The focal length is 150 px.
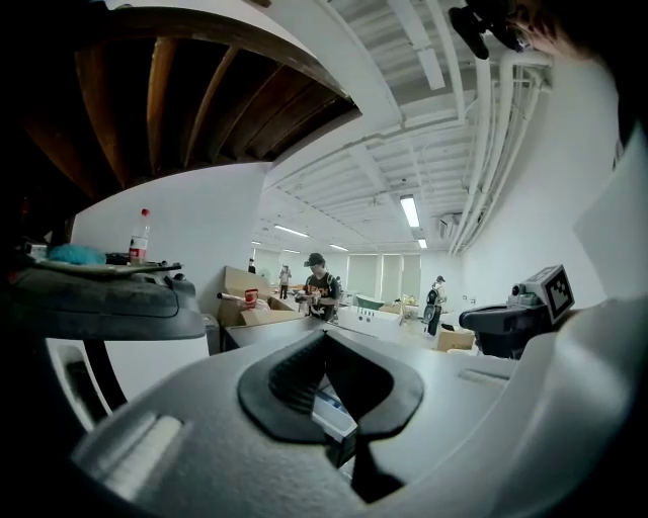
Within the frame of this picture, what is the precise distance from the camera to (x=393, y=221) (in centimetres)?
352.6

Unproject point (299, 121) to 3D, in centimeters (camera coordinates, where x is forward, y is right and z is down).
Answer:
(106.5, -20.4, -115.8)

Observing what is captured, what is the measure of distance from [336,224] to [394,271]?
2.569m

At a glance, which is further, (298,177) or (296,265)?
(296,265)

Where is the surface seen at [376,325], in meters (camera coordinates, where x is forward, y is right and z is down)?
(3.329, 1.267, 1.671)

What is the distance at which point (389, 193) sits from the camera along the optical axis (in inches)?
80.91

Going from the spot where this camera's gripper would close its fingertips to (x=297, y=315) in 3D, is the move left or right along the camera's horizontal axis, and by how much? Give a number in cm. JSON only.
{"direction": "left", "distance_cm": 21.4}

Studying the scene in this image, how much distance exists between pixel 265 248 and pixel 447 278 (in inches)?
252.42

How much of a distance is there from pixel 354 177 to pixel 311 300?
6.148ft

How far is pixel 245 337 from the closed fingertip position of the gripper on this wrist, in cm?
66.6

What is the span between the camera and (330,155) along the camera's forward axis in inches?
56.22

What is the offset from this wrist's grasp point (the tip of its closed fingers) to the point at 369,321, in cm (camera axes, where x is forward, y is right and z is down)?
(332.7, 111.1, 155.1)

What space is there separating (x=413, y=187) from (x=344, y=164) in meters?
0.983

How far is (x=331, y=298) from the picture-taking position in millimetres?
1833

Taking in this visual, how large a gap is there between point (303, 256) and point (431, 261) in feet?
14.708

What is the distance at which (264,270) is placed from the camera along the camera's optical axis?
18.100 ft

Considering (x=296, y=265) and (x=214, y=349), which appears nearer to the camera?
(x=214, y=349)

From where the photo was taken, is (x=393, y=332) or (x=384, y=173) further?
(x=393, y=332)

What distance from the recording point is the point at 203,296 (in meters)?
1.267

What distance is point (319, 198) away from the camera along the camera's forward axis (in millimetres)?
2936

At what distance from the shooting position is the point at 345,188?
2.476 m

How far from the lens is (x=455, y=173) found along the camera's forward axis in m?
1.552

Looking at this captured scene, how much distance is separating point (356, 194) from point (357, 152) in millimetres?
1214

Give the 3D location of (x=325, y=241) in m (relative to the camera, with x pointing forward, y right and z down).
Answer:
(5.256, 0.094, -0.482)

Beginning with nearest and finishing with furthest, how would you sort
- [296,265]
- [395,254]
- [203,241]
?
[203,241], [395,254], [296,265]

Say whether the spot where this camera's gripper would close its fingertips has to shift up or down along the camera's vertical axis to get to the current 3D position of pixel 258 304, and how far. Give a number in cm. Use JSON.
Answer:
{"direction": "down", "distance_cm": 32.7}

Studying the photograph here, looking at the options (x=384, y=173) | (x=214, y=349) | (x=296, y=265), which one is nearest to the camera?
(x=214, y=349)
